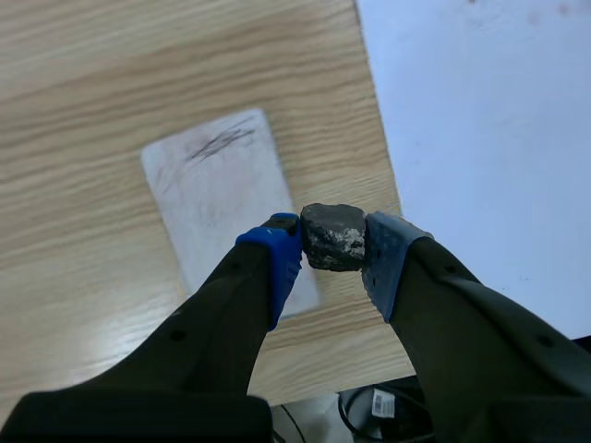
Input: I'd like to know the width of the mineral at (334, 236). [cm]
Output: 2.3
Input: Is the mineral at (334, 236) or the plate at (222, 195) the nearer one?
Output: mineral
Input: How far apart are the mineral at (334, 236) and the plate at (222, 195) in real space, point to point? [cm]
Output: 6.7
